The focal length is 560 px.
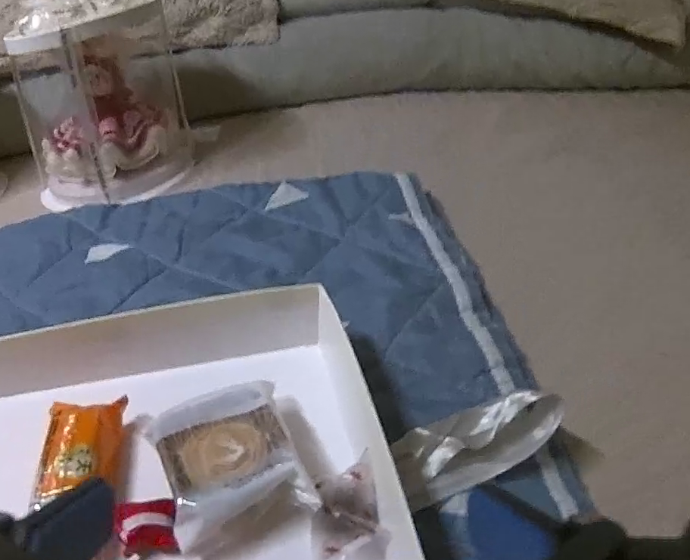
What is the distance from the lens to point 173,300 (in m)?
0.420

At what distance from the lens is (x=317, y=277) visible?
448 mm

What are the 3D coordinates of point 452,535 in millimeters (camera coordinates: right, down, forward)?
(60, 134, 275)

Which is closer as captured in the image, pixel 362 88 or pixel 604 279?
pixel 604 279

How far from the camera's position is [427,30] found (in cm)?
80.5

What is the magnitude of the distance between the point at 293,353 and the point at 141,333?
0.106 metres

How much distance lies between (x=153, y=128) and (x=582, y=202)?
485 mm

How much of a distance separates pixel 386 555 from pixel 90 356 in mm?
235

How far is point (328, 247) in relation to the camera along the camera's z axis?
478 millimetres

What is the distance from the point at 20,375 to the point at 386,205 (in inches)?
13.67

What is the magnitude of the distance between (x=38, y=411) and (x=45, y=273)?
0.161 m

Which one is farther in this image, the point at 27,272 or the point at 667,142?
the point at 667,142

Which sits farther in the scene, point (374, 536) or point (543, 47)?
point (543, 47)

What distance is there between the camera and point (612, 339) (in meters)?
0.412

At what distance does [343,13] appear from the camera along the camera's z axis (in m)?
0.786

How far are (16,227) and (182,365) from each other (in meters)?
0.292

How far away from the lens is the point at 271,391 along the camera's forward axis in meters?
0.319

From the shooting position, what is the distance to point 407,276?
17.54 inches

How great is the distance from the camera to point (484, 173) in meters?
0.626

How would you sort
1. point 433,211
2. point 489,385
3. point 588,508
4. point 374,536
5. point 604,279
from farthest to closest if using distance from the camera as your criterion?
point 433,211
point 604,279
point 489,385
point 588,508
point 374,536

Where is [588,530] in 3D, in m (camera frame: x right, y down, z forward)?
(0.042, 0.040, 0.082)

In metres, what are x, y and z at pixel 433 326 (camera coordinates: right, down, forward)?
(0.064, 0.033, 0.404)

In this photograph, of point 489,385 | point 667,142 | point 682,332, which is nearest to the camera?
point 489,385
